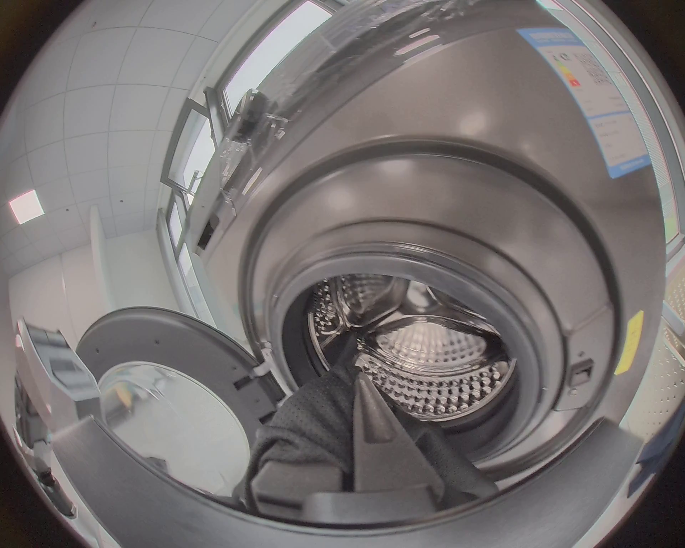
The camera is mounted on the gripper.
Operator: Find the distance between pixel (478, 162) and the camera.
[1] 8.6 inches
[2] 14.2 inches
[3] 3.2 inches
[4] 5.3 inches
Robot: [3] 3.2 inches
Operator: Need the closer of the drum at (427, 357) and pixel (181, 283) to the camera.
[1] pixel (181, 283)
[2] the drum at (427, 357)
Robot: [2] the drum at (427, 357)
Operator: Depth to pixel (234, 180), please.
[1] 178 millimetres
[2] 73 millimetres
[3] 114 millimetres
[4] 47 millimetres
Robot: [1] 178 millimetres
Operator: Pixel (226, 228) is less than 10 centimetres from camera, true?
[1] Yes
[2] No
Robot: [2] No
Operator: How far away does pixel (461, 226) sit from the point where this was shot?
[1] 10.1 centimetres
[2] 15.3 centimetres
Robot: [1] 10.1 centimetres
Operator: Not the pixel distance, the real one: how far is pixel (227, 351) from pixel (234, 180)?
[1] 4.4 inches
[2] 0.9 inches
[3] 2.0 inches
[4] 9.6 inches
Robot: [4] 9.6 inches
